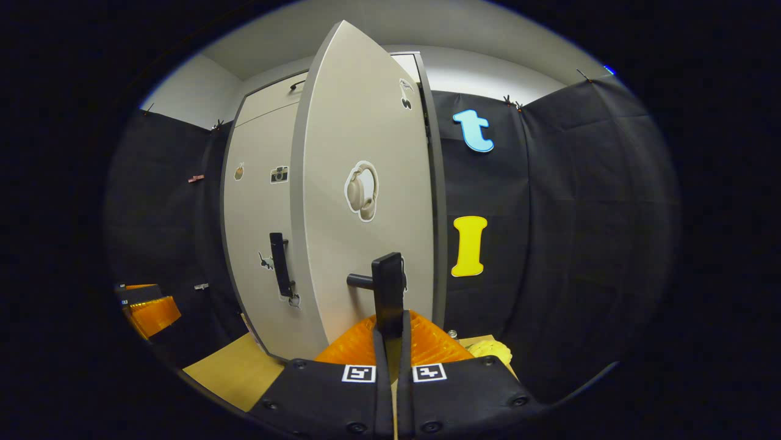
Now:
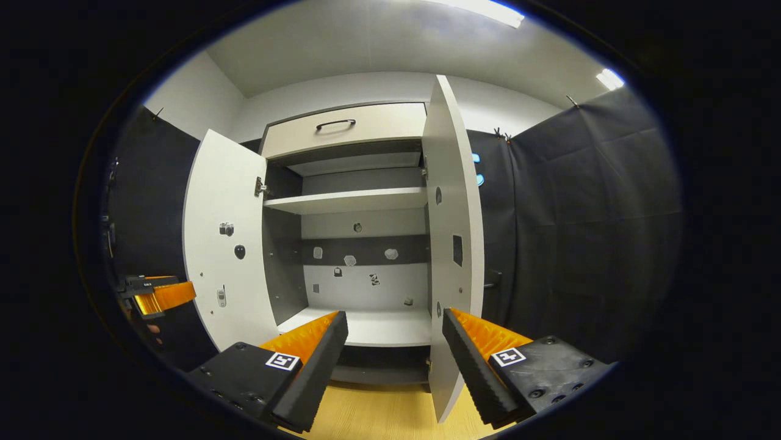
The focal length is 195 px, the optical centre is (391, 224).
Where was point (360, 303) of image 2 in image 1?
hidden
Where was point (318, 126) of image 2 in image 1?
[292, 86]
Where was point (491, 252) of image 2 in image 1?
[502, 227]
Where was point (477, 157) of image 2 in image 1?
[485, 122]
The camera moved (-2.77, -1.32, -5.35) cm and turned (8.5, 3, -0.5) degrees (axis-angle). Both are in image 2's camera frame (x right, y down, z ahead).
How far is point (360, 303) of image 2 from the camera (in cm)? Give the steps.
Match in image 1: hidden, so can't triangulate
Depth by eye ≈ 37.9 cm
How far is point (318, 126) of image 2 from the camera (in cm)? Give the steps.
Match in image 1: (292, 86)
Lens distortion: too large to triangulate
Depth by eye ≈ 23.7 cm
